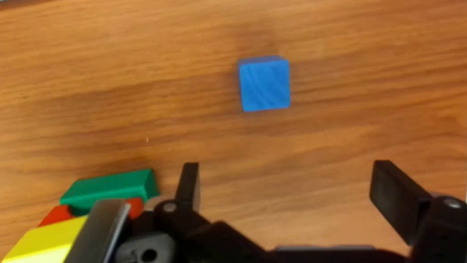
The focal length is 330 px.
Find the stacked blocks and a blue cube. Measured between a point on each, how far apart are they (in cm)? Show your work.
Stacked blocks: at (53, 237), depth ≈ 17.2 cm
Blue cube: at (265, 84), depth ≈ 19.1 cm
Gap in the image plane ≈ 14.1 cm
Depth gap = 19.1 - 17.2 = 1.9 cm
Total distance = √(gap in the image plane² + depth gap²) = √(14.1² + 1.9²) = 14.2 cm
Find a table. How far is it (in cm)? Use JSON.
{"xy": [124, 110], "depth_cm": 22.8}
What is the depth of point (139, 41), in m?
0.212
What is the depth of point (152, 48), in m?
0.214
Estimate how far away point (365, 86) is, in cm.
22.5
